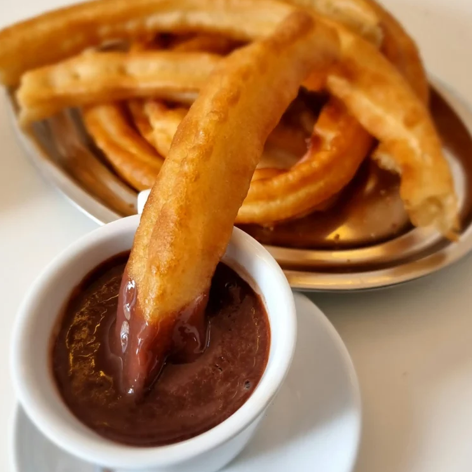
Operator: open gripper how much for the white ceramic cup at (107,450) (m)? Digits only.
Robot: 0.090
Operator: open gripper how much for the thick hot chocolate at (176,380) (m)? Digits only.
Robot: 0.072
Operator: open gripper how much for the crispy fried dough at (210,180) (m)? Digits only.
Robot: 0.028
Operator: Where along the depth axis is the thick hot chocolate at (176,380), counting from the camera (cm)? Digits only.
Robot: 26.9
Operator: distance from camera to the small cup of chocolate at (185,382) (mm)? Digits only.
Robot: 268
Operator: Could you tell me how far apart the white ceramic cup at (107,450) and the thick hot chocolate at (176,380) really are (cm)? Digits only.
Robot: 3.8
